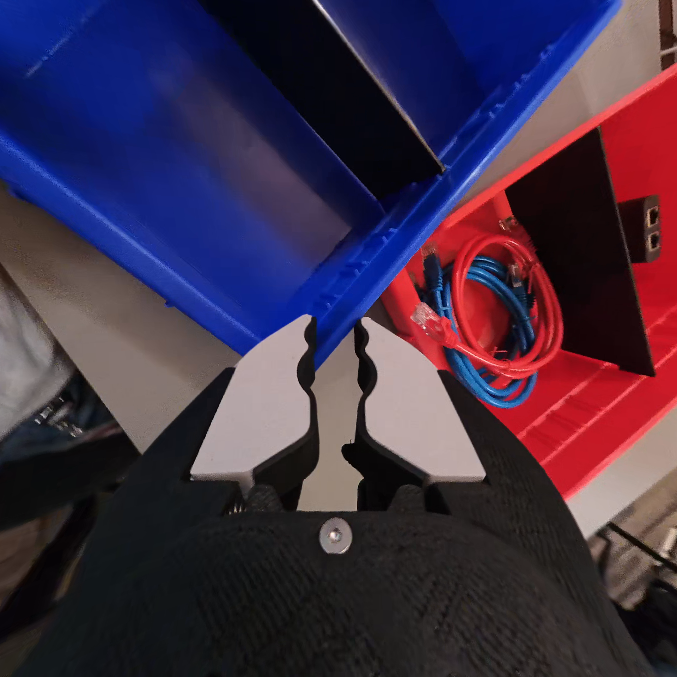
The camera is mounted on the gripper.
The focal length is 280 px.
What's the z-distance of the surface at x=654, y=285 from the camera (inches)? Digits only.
11.3
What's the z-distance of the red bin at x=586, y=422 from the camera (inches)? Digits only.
9.1
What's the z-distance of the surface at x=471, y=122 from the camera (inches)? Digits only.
7.3
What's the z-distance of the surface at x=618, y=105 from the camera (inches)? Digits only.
6.2
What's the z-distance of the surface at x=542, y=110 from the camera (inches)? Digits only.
9.9
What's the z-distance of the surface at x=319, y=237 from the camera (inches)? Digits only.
8.0
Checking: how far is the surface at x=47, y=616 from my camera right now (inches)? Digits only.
8.8
